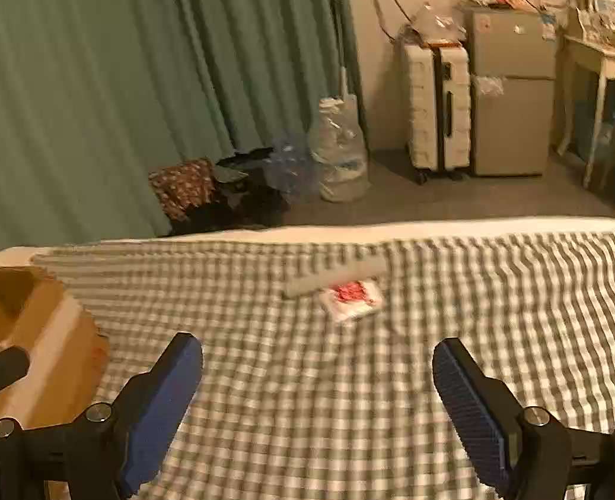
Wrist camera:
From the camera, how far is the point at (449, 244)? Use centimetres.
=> Approx. 42 cm.
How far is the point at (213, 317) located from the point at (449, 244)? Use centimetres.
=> Approx. 30 cm.
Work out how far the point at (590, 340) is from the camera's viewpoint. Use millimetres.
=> Approx. 286 mm.
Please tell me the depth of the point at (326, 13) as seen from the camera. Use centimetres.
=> Approx. 155 cm.
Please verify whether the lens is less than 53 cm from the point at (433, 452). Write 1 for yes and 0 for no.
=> 1
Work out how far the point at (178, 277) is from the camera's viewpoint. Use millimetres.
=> Approx. 481 mm.
